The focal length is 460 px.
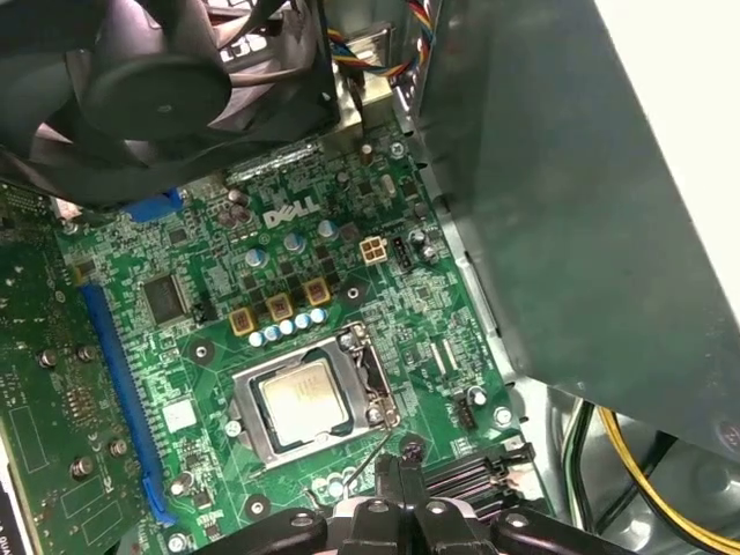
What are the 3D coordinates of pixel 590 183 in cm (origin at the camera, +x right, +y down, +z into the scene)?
(4.7, -2.1, 9.6)

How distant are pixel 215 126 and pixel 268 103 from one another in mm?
20

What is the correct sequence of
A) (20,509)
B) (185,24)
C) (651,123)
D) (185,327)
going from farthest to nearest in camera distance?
(185,327) > (20,509) > (185,24) > (651,123)

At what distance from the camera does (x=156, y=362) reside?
21.2 centimetres

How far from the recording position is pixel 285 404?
204mm

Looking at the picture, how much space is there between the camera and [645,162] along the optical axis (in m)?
0.078

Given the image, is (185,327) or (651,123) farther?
(185,327)

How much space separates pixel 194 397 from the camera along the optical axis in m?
0.210

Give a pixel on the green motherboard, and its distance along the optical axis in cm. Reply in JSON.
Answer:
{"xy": [290, 259], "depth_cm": 21.4}

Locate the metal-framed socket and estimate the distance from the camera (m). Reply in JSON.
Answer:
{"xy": [369, 371], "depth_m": 0.208}

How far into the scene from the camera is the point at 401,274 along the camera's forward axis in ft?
0.701

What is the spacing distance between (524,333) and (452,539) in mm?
108

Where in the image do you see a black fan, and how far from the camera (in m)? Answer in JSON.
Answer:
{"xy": [162, 82], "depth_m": 0.110}

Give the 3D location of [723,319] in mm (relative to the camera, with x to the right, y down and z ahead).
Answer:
(58, 6, 73)

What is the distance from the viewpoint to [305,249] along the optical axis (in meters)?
0.215

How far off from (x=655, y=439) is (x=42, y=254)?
28.6 cm

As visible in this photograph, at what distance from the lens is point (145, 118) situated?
121 mm

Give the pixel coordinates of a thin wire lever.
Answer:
(369, 459)

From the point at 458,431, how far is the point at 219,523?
4.57 inches

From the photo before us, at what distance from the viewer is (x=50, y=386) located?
0.533 feet

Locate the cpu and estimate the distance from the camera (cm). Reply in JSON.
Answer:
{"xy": [303, 399], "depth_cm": 20.3}

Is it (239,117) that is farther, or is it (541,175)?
(239,117)
